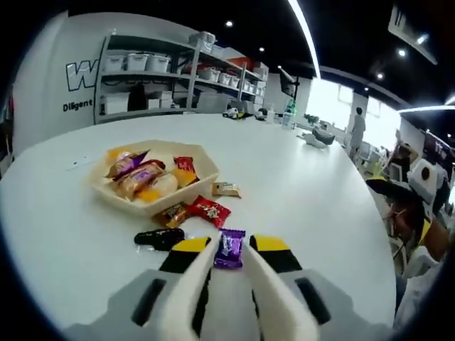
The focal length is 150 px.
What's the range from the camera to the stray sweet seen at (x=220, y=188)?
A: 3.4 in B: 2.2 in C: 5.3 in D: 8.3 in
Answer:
D
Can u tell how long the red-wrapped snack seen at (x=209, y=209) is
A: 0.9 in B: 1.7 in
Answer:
B
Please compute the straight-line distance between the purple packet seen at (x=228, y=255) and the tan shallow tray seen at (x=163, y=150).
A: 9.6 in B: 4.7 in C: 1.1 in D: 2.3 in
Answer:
A
